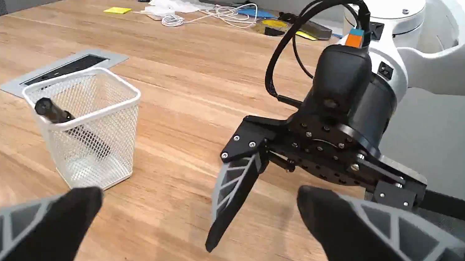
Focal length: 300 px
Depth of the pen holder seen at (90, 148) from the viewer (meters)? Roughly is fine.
0.28 m.
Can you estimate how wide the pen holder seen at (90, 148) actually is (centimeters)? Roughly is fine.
9 cm.
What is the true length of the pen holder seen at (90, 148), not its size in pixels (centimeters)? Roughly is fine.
13 cm.
